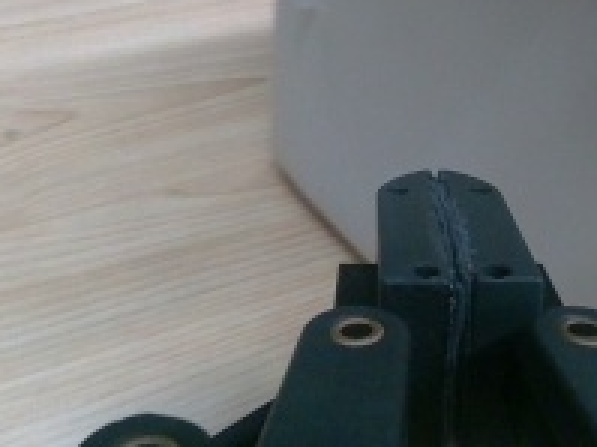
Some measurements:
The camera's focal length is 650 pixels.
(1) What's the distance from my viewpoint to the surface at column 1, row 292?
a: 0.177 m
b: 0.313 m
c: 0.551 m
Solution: a
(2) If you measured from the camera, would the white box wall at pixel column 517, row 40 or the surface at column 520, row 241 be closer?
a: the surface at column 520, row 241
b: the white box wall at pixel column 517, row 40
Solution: a
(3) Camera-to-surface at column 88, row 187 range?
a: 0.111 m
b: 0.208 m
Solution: b
